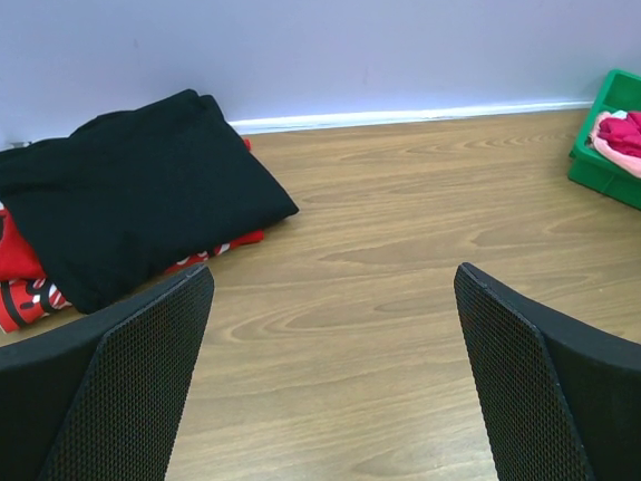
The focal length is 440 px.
1. How far forward until the jaws are level with the cloth located at x=154, y=184? (in cm)
26.3
2. Relative to my gripper, is the cloth located at x=154, y=184 on the left or the right?
left
